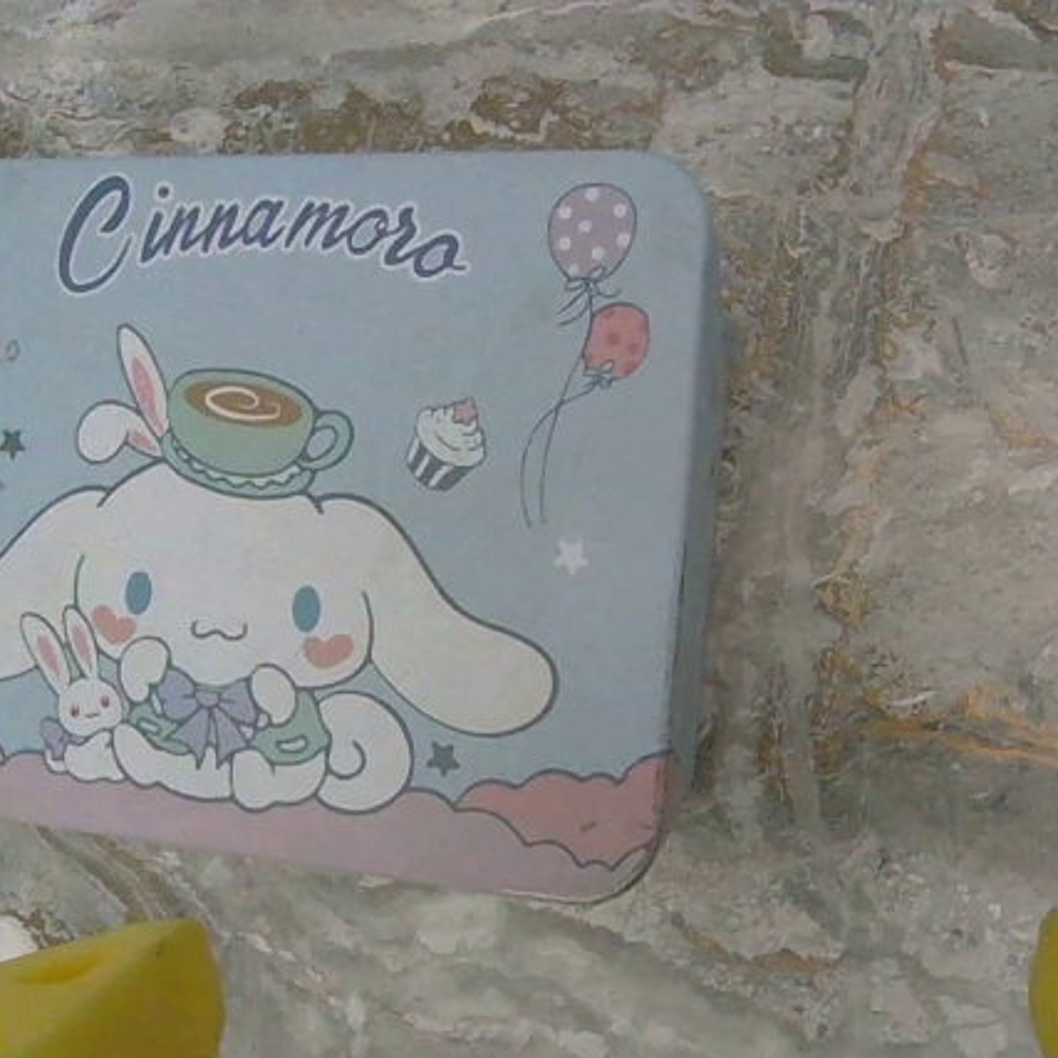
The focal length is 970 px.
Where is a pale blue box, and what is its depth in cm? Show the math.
Location: (268, 494)
Endpoints: (245, 851), (301, 157)
Span in pixels = √((301 − 245)² + (851 − 157)²) = 696 px
Real span ≈ 12.7 cm
Distance = focal length × real span / span in pixels = 970 × 12.7 / 696 = 17.7 cm
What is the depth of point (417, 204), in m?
0.171
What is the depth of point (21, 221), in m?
0.187
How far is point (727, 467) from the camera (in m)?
0.234
